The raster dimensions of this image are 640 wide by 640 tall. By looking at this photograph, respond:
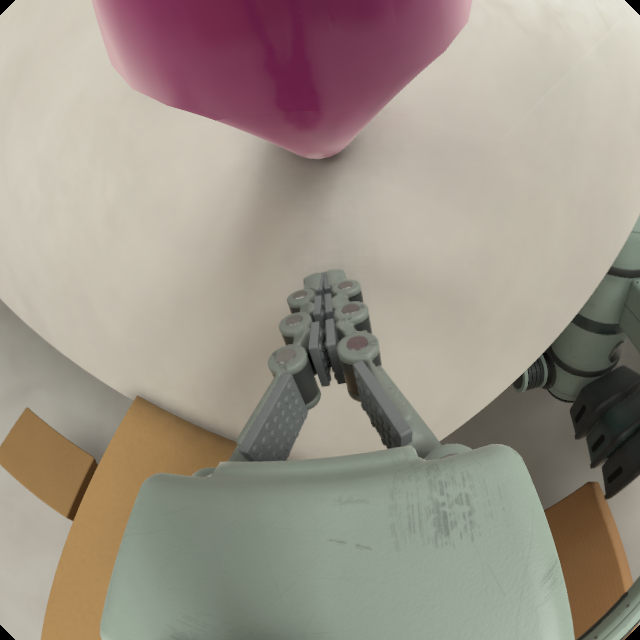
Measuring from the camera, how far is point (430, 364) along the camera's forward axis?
0.236 meters

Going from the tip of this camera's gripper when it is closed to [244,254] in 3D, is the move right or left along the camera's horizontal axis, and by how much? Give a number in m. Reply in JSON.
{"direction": "left", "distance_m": 0.059}

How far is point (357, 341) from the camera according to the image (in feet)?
0.302

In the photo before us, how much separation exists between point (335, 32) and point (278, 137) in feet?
0.123

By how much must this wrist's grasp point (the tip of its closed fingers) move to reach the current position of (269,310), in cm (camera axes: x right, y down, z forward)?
(-4.4, 0.3, 5.9)

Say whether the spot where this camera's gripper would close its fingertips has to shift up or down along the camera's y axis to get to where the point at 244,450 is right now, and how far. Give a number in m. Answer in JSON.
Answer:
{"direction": "down", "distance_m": 0.047}

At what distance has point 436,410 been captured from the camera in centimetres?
27.5

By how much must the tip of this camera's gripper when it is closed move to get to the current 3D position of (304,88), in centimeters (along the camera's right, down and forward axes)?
(-0.6, -1.1, -13.1)

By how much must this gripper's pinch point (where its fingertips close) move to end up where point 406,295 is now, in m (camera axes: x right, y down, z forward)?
(0.063, -0.008, 0.049)

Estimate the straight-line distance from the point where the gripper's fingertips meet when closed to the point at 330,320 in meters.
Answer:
0.041

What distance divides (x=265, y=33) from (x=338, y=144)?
7.8 centimetres

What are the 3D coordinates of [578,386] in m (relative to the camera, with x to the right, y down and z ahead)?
(0.630, 0.162, 0.415)

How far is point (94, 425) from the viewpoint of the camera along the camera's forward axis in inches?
33.32

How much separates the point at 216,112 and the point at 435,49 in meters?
0.024

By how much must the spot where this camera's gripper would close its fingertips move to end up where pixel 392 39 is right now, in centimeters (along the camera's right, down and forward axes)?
(0.2, -1.3, -13.6)

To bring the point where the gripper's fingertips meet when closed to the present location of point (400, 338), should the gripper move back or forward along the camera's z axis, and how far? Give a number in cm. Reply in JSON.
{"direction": "forward", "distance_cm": 7.1}

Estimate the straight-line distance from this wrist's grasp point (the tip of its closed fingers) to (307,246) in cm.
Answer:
5.2

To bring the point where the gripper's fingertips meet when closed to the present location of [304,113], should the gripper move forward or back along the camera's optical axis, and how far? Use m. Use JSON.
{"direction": "back", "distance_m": 0.124}

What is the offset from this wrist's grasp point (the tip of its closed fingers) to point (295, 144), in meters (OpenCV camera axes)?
(-0.011, -0.035, -0.090)

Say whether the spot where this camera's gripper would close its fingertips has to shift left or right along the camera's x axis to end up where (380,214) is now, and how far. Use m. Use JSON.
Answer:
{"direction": "right", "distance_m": 0.036}
